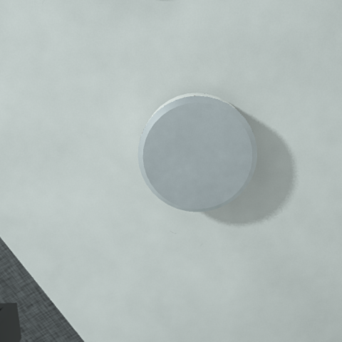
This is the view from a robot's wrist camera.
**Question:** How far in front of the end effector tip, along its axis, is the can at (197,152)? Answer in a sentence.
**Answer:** The axial distance from the jaws to the can at (197,152) is 190 mm.

